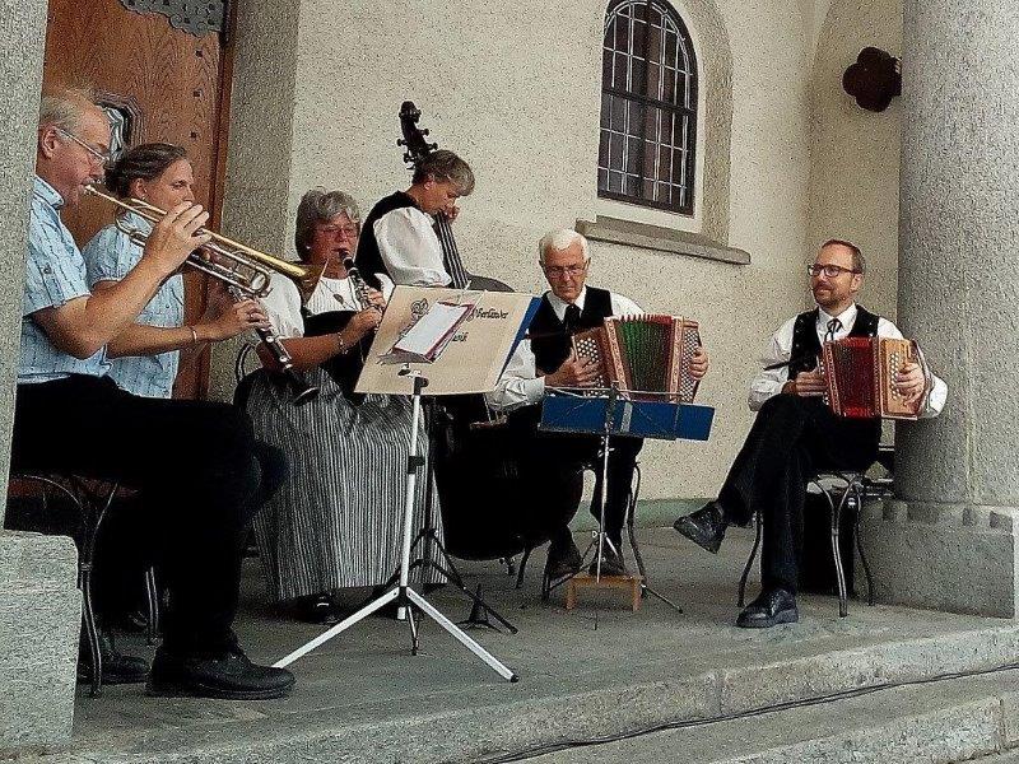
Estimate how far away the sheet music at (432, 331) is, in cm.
398.2
